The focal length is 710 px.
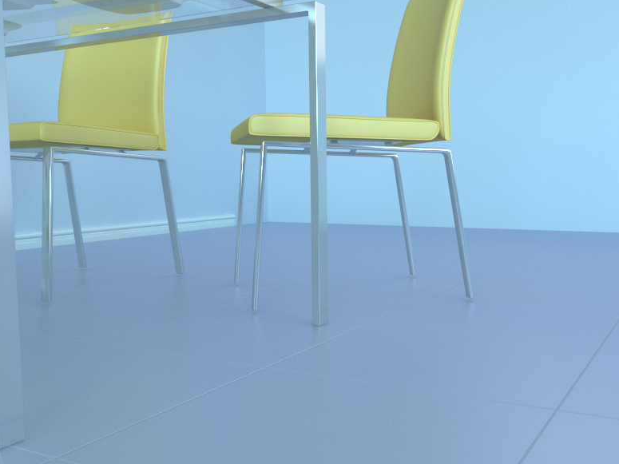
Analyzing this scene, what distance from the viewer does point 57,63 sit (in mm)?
2799

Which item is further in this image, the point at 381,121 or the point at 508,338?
the point at 381,121

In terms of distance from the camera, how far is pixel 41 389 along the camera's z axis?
89 cm

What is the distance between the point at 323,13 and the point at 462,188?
2335mm

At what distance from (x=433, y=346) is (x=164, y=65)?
1111 millimetres

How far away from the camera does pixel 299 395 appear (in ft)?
2.78

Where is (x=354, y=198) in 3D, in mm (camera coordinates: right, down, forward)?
(239, -178, 3765)

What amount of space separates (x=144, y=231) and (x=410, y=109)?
74.4 inches

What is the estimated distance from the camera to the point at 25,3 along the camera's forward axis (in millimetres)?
1303

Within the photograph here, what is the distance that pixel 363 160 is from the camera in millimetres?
3720

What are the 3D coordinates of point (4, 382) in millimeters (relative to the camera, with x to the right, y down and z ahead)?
(-297, 146, 696)

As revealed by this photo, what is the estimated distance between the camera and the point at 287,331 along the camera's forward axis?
1196 mm

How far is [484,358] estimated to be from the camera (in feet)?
3.27

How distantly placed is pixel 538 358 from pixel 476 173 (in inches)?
97.6

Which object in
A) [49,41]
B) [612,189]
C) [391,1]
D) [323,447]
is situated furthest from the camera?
[391,1]

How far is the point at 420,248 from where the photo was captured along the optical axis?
2492 millimetres

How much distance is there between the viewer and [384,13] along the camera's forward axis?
11.8 feet

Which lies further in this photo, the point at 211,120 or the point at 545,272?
the point at 211,120

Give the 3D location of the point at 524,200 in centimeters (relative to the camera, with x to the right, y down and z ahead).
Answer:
(100, -14, 326)

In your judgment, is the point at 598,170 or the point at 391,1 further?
the point at 391,1

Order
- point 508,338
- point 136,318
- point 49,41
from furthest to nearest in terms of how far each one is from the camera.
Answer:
point 49,41, point 136,318, point 508,338

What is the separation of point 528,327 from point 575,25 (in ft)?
7.58

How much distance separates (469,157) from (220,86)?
132 cm
